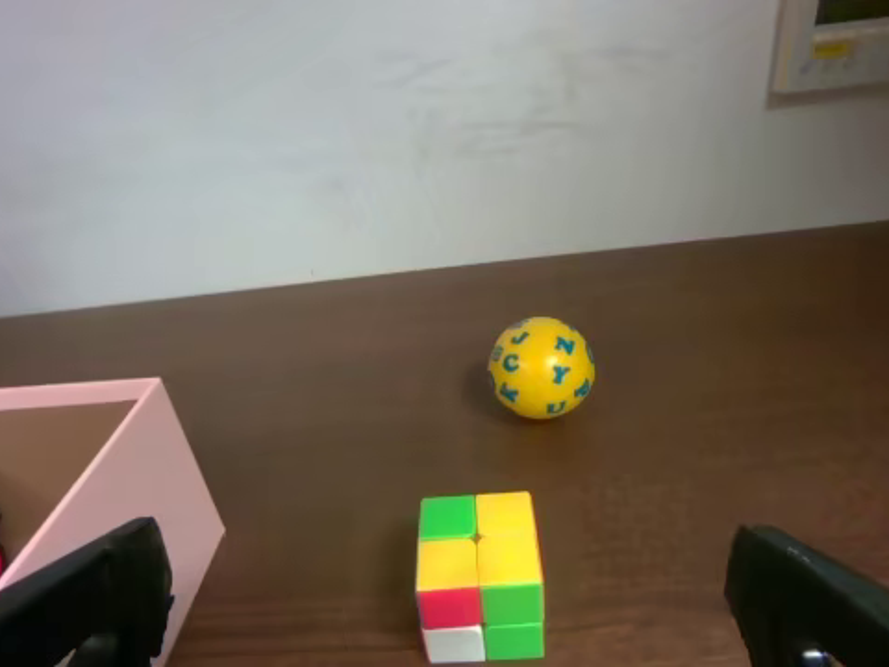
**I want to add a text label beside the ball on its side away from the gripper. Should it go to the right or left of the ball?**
right

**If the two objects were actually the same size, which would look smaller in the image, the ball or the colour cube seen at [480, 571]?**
the ball

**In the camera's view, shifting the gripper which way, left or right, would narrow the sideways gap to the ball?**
right

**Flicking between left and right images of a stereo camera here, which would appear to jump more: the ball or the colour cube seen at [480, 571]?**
the colour cube

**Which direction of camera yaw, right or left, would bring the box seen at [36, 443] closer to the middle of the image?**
left

